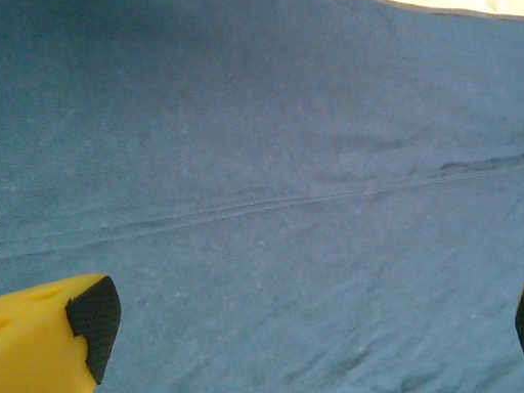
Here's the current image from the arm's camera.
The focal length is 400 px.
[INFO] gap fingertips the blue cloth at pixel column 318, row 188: 0.129 m
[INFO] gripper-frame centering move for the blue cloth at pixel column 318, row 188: right: 0.001 m / down: 0.044 m
